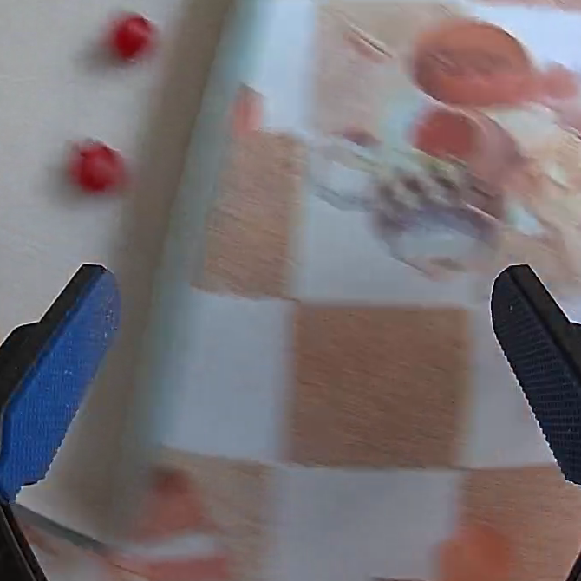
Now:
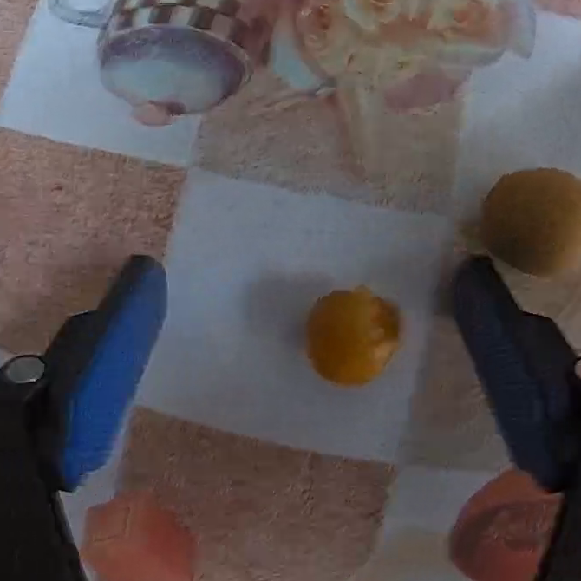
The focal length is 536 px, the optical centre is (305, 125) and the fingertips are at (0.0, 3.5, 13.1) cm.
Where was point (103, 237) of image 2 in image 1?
[421, 368]
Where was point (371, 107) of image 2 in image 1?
[577, 239]
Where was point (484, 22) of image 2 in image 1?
out of view
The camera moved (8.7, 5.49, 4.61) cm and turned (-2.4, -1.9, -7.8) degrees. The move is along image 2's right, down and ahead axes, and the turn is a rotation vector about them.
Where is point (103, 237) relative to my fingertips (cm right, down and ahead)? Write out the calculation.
Same point in image 1: (421, 368)
Lens distortion: too large to triangulate
Estimated depth: about 12.9 cm
Right of the camera: about -5.2 cm
Down from the camera: about 2.9 cm
From the fingertips = (right, down, depth) - fingertips = (-5.2, 2.9, 12.9) - (0.0, 3.5, 13.1) = (-5.2, -0.6, -0.2) cm
Between the fingers? no
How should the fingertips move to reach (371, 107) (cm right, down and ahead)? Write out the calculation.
Same point in image 1: (577, 239)
Lens distortion: too large to triangulate
Estimated depth: about 13.6 cm
Right of the camera = (x - centre x) * depth / focal length = (371 - 305) * 13.6 / 536 = 1.7 cm
Down from the camera = (y - centre y) * depth / focal length = (107 - 125) * 13.6 / 536 = -0.5 cm
From the fingertips = (right, down, depth) - fingertips = (1.7, -0.5, 13.6) - (0.0, 3.5, 13.1) = (1.7, -4.0, 0.5) cm
Between the fingers? no
